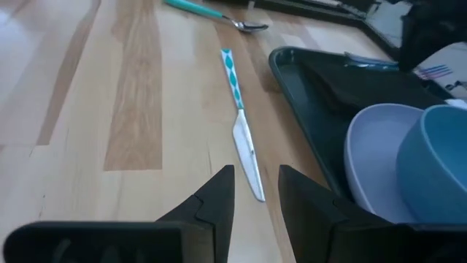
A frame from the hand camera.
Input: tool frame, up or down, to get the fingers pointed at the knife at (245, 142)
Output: down
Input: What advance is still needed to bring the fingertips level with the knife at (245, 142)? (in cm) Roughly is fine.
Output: about 13 cm
